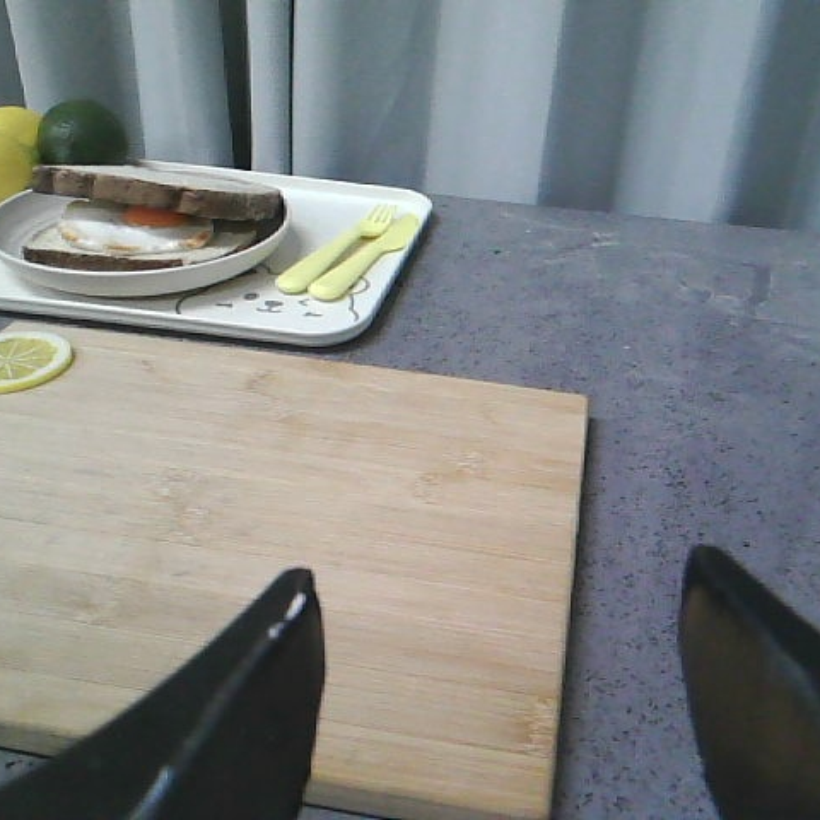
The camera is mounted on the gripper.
If the goal is clearance from the cutting board at (x=134, y=494), is the correct sideways move for the gripper right or left?
Right.
Comparing the gripper with the lemon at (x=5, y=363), is the gripper the one farther to the right? (yes/no)
Yes.
Direction in the image for moving the cutting board at (x=134, y=494) to the lemon? Answer up or down.
Up.
